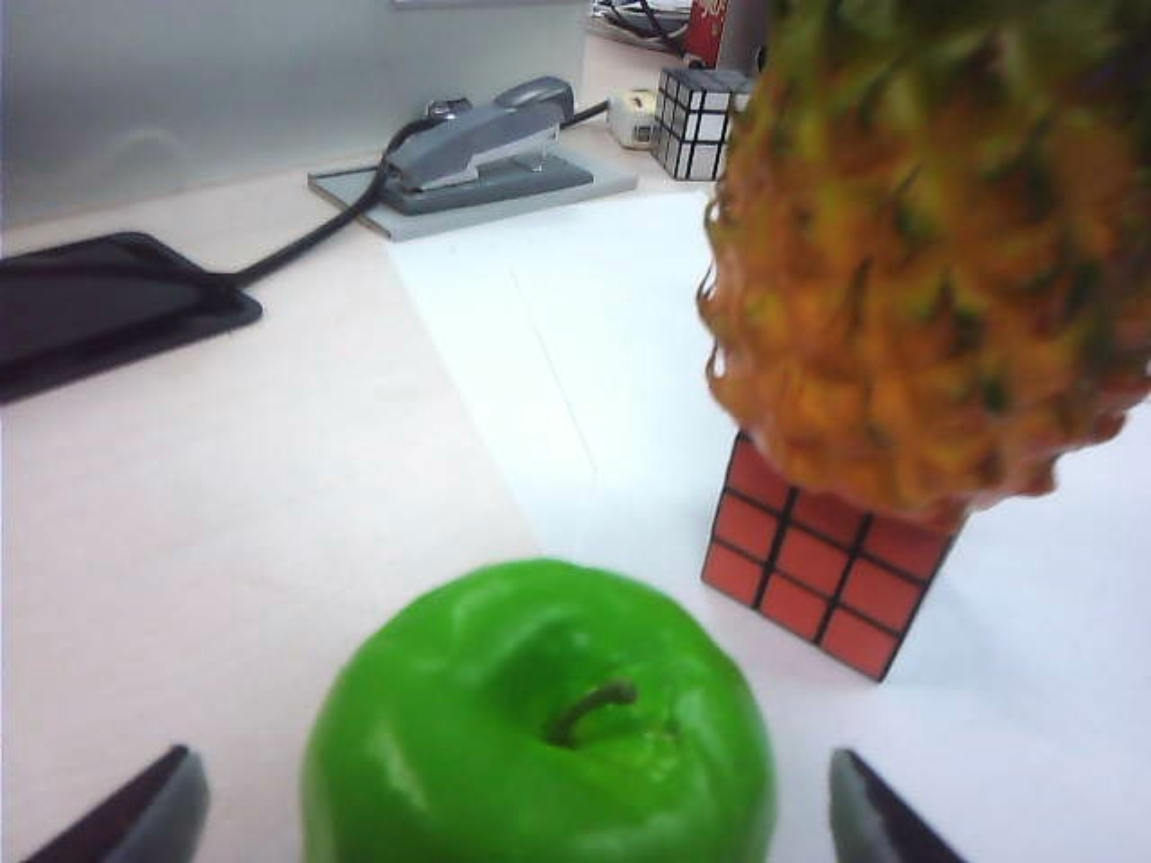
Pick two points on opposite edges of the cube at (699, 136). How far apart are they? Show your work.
Actual size ~ 7.0 cm
Endpoints: (695, 179), (706, 71)
Size in the image = sqrt((706 - 695)**2 + (179 - 71)**2) = 109 px
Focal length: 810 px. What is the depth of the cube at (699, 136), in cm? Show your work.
Depth = focal length * actual size / size in the image = 810 * 7.0 / 109 = 52.0 cm
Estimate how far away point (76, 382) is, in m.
0.30
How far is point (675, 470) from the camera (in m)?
0.29
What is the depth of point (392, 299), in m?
0.37
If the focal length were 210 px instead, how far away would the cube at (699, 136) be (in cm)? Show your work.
Depth = focal length * actual size / size in the image = 210 * 7.0 / 109 = 13.5 cm
